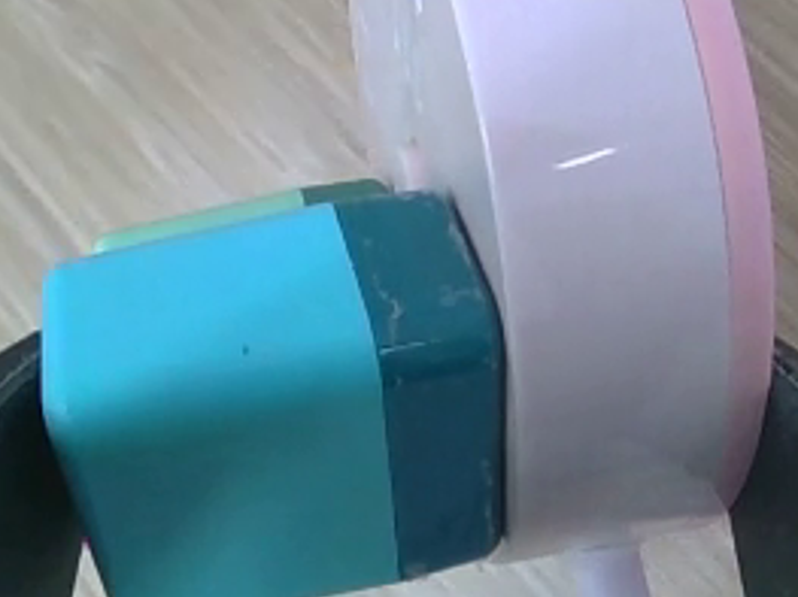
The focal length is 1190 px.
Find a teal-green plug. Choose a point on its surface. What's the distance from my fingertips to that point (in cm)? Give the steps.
Where the fingertips would meet: pixel (413, 363), depth ≈ 14.9 cm
Teal-green plug: pixel (271, 386), depth ≈ 10.8 cm
Forward = object depth - fingertip depth = 10.8 - 14.9 = -4.1 cm
Right of the fingertips ≈ -1.2 cm
Down from the fingertips ≈ -0.3 cm
Distance = sqrt(forward^2 + right^2 + down^2) = sqrt((-4.1)^2 + (-1.2)^2 + (-0.3)^2) = 4.3 cm
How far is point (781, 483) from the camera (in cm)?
12.7
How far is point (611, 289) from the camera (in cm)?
10.6
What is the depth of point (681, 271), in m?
0.106
